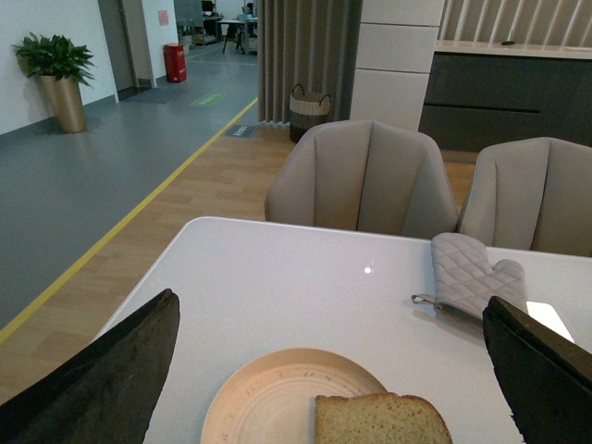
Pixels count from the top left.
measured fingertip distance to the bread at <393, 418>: 0.354 metres
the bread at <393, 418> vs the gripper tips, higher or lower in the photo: lower
